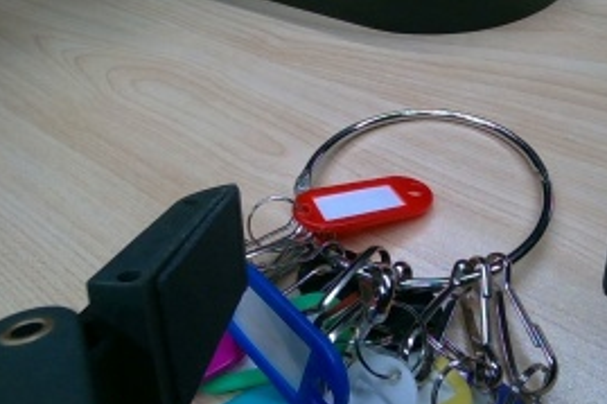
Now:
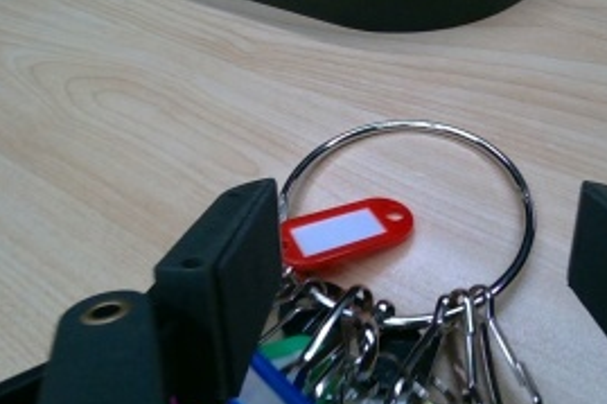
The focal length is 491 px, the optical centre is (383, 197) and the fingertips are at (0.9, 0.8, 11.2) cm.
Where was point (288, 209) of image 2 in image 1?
[312, 181]
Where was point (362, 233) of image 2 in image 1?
[381, 205]
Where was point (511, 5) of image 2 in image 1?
[534, 12]
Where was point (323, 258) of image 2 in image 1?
[344, 223]
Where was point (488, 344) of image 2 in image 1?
[503, 306]
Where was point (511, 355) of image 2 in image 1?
[525, 318]
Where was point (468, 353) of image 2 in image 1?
[482, 313]
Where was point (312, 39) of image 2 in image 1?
[341, 39]
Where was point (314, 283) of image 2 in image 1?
[333, 246]
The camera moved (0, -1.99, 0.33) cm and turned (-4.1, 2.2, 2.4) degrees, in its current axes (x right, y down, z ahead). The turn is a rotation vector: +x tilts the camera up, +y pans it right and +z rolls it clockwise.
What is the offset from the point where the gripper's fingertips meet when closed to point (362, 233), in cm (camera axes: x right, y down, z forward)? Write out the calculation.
Match in image 1: (381, 205)
Lens distortion: small
Without the rotation = (381, 205) rotated by (4.1, -2.2, -2.4) degrees = (362, 170)
Disparity in y = 170 − 233 = -63 px
Pixels from centre = 170 − 197 = -27 px
Depth = (focal length × move down − pixels from centre × move ahead) / disparity = (491 × (-1.99) − (-27) × 0.33) / (-63) = (-977.09 − (-8.91)) / (-63) = -968.18 / (-63) = 15.4 cm
Right of the camera = (x − centre x) × depth / focal length = (362 − 383) × 15.4 / 491 = -0.7 cm
Down from the camera = (y − centre y) × depth / focal length = (233 − 197) × 15.4 / 491 = 1.1 cm
Offset = (right, down, depth) − fingertips = (-0.7, 1.1, 15.4) − (0.9, 0.8, 11.2) = (-1.6, 0.3, 4.2) cm
Between the fingers? no
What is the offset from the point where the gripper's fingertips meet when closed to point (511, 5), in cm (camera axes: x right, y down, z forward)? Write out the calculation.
Match in image 1: (534, 12)
Lens distortion: small
Without the rotation = (534, 12) rotated by (4.1, -2.2, -2.4) degrees = (509, -33)
Disparity in y = -33 − 5 = -38 px
Pixels from centre = -33 − 197 = -230 px
Depth = (focal length × move down − pixels from centre × move ahead) / disparity = (491 × (-1.99) − (-230) × 0.33) / (-38) = (-977.09 − (-75.9)) / (-38) = -901.19 / (-38) = 23.7 cm
Right of the camera = (x − centre x) × depth / focal length = (511 − 383) × 23.7 / 491 = 6.2 cm
Down from the camera = (y − centre y) × depth / focal length = (5 − 197) × 23.7 / 491 = -9.3 cm
Offset = (right, down, depth) − fingertips = (6.2, -9.3, 23.7) − (0.9, 0.8, 11.2) = (5.3, -10.1, 12.5) cm
Between the fingers? no
